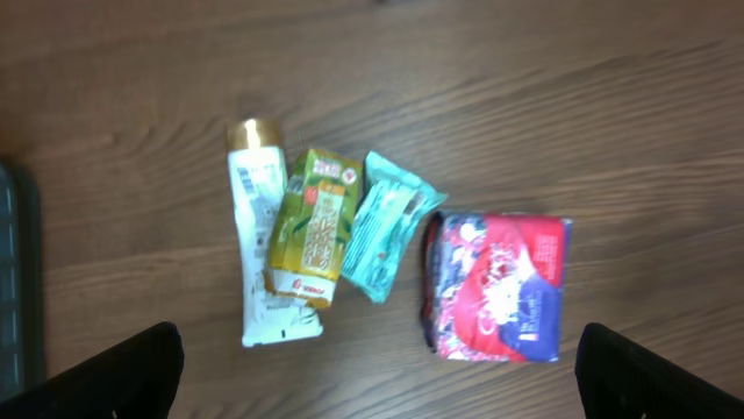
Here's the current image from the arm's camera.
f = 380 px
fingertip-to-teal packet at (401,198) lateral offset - Right by 2.6 cm.
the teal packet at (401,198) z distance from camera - 35.3 cm.
